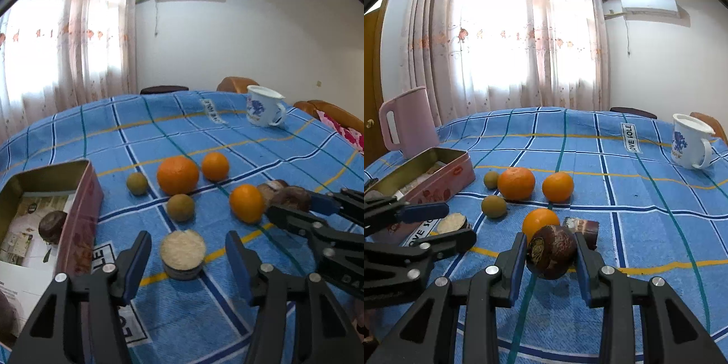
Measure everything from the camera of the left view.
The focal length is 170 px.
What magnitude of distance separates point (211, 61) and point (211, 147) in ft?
7.682

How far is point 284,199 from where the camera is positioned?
0.423 ft

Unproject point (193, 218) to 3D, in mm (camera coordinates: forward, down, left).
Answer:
(169, 36, -12)

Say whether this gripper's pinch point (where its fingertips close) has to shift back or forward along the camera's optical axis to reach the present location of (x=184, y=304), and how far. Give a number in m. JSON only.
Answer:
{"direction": "back", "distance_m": 0.027}

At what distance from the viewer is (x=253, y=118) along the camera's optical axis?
40.2 centimetres

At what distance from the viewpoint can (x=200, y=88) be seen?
86.68 inches

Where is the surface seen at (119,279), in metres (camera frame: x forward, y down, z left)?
(0.069, 0.047, 0.031)

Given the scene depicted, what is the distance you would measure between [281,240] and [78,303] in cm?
17.3

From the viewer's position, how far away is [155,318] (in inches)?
3.60

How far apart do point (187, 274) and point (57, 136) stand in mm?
384

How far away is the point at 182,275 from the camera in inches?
4.22

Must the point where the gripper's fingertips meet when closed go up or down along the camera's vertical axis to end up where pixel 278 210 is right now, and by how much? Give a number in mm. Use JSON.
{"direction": "up", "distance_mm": 20}

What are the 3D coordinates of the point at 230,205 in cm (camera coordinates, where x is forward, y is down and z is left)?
(16.9, 2.4, -4.9)

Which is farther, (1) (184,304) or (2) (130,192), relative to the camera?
(2) (130,192)

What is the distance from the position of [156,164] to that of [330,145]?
15.65 inches

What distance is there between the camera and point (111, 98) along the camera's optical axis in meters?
0.361

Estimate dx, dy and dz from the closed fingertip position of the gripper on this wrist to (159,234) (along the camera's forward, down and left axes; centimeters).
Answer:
(2.3, 0.6, 2.5)

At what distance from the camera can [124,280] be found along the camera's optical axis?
0.069 metres

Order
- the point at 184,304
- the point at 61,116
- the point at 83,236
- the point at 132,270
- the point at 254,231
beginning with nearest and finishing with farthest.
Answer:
the point at 132,270
the point at 184,304
the point at 83,236
the point at 254,231
the point at 61,116

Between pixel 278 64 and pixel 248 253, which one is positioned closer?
pixel 248 253

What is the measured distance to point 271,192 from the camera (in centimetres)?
15.7

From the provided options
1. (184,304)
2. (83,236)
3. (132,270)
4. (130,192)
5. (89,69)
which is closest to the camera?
(132,270)

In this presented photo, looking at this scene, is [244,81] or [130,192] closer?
[130,192]

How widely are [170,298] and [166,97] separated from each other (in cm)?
40.5

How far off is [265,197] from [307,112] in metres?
2.549

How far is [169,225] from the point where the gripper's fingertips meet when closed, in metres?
0.037

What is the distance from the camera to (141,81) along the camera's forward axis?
2169 millimetres
